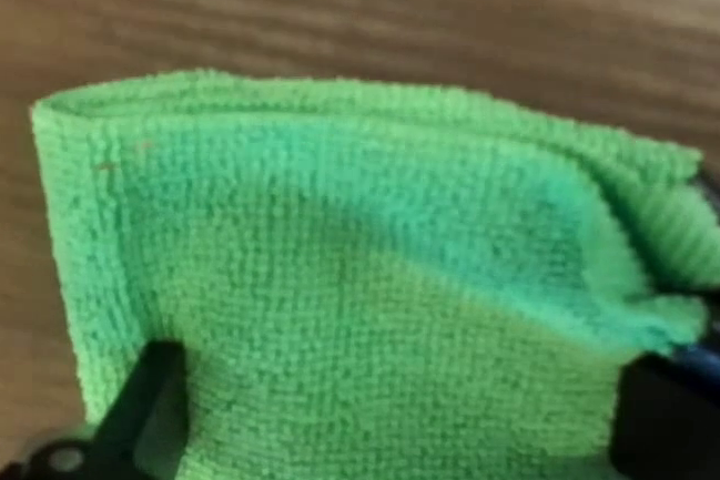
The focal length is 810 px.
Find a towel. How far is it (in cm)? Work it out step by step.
Location: (413, 254)
Endpoints: (63, 297), (698, 337)
Size in pixels = sqrt((698 - 63)^2 + (337 - 297)^2) = 636 px
Real size: about 10.5 cm
Distance from the camera = focal length * real size / size in pixels = 810 * 10.5 / 636 = 13.4 cm
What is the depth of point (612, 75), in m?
0.137
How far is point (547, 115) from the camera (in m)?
0.140
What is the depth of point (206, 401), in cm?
15.0
